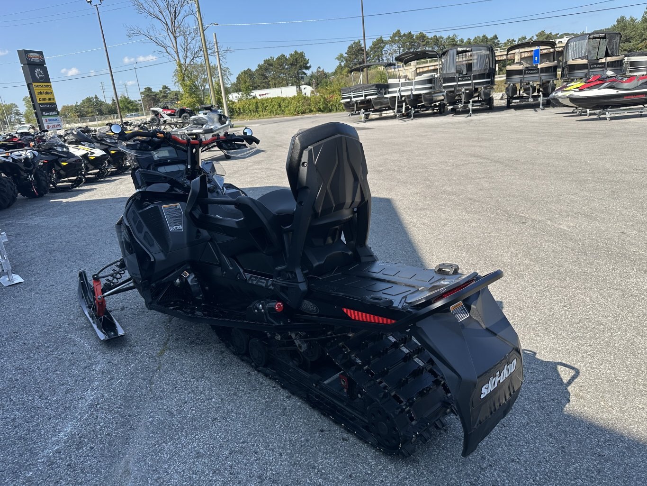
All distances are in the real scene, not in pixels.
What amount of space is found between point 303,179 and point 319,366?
116cm

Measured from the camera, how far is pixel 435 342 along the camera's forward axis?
1.94 m

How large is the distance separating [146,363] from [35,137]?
37.0ft

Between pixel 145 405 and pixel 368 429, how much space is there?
1.42 metres

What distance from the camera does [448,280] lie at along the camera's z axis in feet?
7.10

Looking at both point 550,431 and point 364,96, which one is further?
point 364,96

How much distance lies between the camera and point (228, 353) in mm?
3293

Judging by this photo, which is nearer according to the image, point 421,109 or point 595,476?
point 595,476

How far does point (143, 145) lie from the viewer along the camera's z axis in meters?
3.84

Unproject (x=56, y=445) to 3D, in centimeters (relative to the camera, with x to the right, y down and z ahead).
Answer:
(-149, 113, 253)

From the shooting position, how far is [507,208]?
6262mm

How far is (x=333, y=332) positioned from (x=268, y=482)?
31.1 inches

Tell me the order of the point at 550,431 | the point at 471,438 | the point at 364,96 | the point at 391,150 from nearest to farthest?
the point at 471,438 → the point at 550,431 → the point at 391,150 → the point at 364,96

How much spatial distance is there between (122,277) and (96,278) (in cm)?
107

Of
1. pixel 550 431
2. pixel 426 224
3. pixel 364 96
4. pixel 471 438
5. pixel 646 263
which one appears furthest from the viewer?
pixel 364 96

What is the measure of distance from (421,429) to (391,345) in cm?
45

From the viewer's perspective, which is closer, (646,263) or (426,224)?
(646,263)

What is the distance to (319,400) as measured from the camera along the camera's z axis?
2.59 m

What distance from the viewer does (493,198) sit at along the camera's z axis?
6.77 m

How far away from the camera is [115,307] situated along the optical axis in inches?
167

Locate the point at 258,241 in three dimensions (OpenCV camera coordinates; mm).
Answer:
(-386, -8, 2701)

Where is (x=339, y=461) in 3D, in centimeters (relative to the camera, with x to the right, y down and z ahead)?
(8, 108, 225)

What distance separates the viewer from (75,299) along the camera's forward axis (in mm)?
4461
